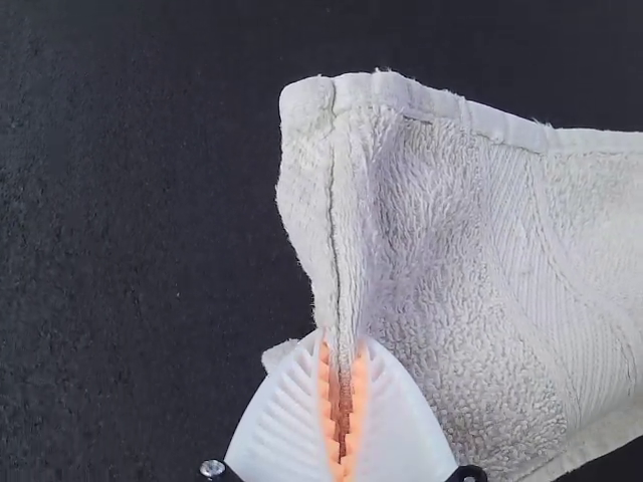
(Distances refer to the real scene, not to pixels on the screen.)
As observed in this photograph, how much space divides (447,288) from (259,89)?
111mm

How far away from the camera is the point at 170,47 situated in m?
0.209

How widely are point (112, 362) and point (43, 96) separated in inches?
4.73

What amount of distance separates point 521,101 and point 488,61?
23 millimetres

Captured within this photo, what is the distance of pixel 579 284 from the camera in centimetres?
15.7

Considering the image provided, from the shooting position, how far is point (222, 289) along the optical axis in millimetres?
191

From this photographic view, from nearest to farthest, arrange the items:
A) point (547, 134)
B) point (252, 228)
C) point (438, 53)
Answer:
point (547, 134)
point (252, 228)
point (438, 53)

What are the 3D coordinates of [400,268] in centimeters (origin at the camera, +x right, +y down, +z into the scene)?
(1.4, 0.5, 14.8)

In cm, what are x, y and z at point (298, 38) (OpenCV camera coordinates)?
(-2.0, -8.8, 21.4)

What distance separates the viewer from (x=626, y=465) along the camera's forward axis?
0.156 meters

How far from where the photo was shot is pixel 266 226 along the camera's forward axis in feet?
0.646

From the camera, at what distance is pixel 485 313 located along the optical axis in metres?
0.152

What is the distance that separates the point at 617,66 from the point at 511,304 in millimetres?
154

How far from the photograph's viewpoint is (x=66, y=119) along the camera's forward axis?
7.84 inches

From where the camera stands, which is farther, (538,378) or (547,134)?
(547,134)

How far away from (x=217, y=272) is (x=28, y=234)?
84 millimetres

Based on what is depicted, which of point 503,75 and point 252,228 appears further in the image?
point 503,75

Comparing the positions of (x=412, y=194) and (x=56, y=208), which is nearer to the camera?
(x=412, y=194)

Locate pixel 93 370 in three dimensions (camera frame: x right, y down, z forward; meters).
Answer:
(-0.093, 0.044, 0.181)

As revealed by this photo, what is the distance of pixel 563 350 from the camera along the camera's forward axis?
5.93 inches

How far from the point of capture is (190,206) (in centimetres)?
19.6

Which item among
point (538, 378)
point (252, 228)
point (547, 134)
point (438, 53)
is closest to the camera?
point (538, 378)
